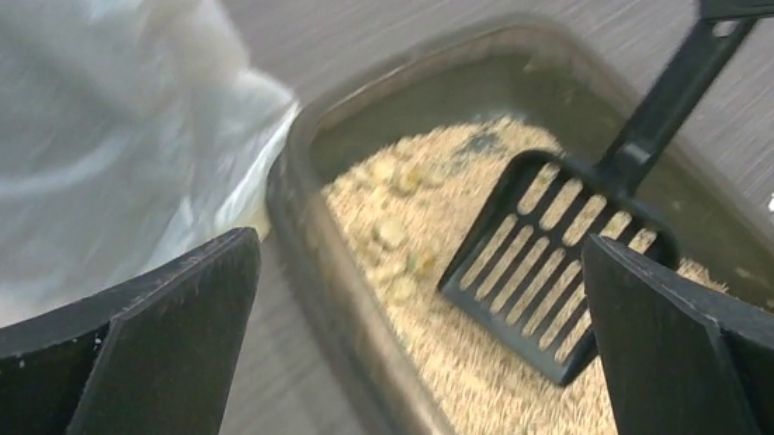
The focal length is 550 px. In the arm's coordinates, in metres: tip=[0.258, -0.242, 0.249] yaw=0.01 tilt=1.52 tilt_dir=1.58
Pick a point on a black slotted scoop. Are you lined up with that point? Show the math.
Black slotted scoop: pixel (513, 277)
Where the gripper would land if lowered straight down: (415, 393)
Gap right in the picture ≈ 0.054 m
Gap up in the picture ≈ 0.064 m
Picture right, in the arm's axes = (cos(yaw), sin(yaw)) = (cos(0.01), sin(0.01)) = (1.000, 0.010)
Picture up, in the arm's axes = (-sin(yaw), cos(yaw)) = (-0.010, 1.000)
Move = gap right · picture right + gap up · picture up = 0.054 · (1.000, 0.010) + 0.064 · (-0.010, 1.000) = (0.053, 0.065) m
Target = tip + move = (0.258, -0.242) + (0.053, 0.065) = (0.311, -0.177) m
Distance to move = √(0.053² + 0.065²) = 0.084 m
Lined up (within 0.02 m)? 0.084 ≥ 0.02, so no
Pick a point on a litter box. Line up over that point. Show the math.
Litter box: pixel (516, 66)
Where the gripper would land if lowered straight down: (415, 393)
Gap right in the picture ≈ 0.075 m
Gap up in the picture ≈ 0.257 m
Picture right, in the arm's axes = (cos(yaw), sin(yaw)) = (cos(0.01), sin(0.01)) = (1.000, 0.010)
Picture up, in the arm's axes = (-sin(yaw), cos(yaw)) = (-0.010, 1.000)
Move = gap right · picture right + gap up · picture up = 0.075 · (1.000, 0.010) + 0.257 · (-0.010, 1.000) = (0.072, 0.258) m
Target = tip + move = (0.258, -0.242) + (0.072, 0.258) = (0.330, 0.016) m
Distance to move = √(0.072² + 0.258²) = 0.268 m
Lined up before moving (within 0.02 m)? 0.268 ≥ 0.02, so no
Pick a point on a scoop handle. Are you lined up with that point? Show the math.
Scoop handle: pixel (710, 45)
Where the gripper would land if lowered straight down: (415, 393)
Gap right in the picture ≈ 0.126 m
Gap up in the picture ≈ 0.116 m
Picture right, in the arm's axes = (cos(yaw), sin(yaw)) = (cos(0.01), sin(0.01)) = (1.000, 0.010)
Picture up, in the arm's axes = (-sin(yaw), cos(yaw)) = (-0.010, 1.000)
Move = gap right · picture right + gap up · picture up = 0.126 · (1.000, 0.010) + 0.116 · (-0.010, 1.000) = (0.125, 0.117) m
Target = tip + move = (0.258, -0.242) + (0.125, 0.117) = (0.383, -0.125) m
Distance to move = √(0.125² + 0.117²) = 0.171 m
Lined up (within 0.02 m)? 0.171 ≥ 0.02, so no
